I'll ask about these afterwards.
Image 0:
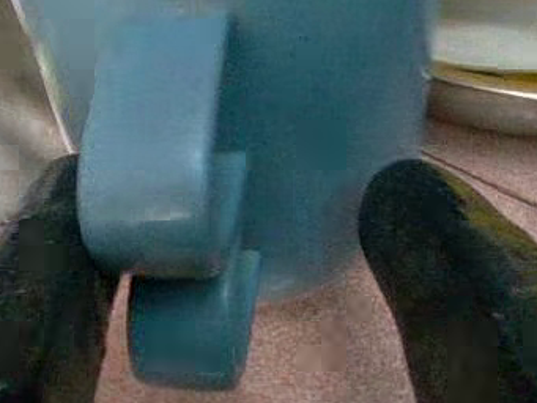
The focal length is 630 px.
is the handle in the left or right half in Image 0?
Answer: Left.
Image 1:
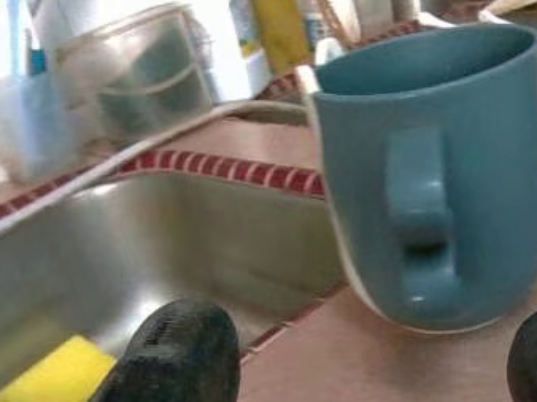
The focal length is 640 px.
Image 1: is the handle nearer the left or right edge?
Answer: Right.
